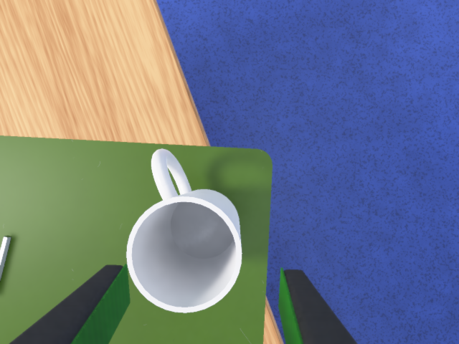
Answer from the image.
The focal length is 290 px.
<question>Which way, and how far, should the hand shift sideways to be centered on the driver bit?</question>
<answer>Left by 205 mm.</answer>
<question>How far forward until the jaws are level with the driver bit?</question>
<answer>153 mm.</answer>
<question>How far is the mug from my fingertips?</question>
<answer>175 mm.</answer>
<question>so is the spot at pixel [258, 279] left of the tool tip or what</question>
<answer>No.</answer>
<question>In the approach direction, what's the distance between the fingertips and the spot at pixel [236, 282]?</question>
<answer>152 mm.</answer>
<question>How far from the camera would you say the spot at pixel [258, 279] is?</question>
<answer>270 mm.</answer>
